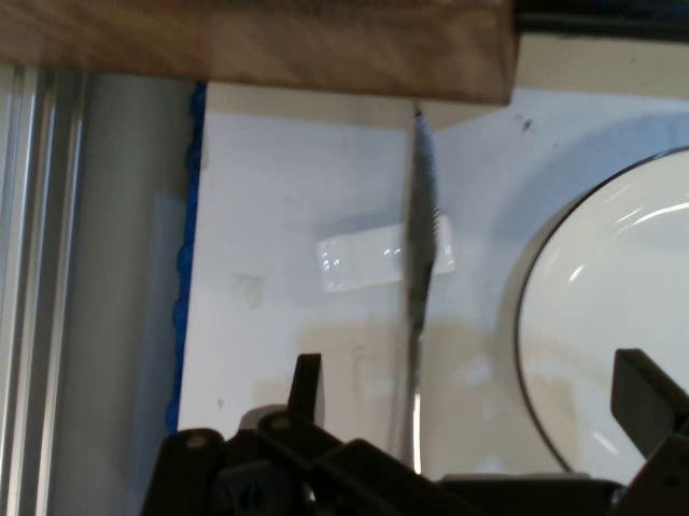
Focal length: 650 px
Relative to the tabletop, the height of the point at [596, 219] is 2cm.
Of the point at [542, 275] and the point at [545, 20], the point at [542, 275] is lower.
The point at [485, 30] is 12cm above the tabletop.
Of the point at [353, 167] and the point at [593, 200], the point at [593, 200] is higher.
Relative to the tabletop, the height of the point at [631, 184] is 2cm.
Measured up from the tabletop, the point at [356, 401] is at 0cm.
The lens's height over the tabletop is 35cm.
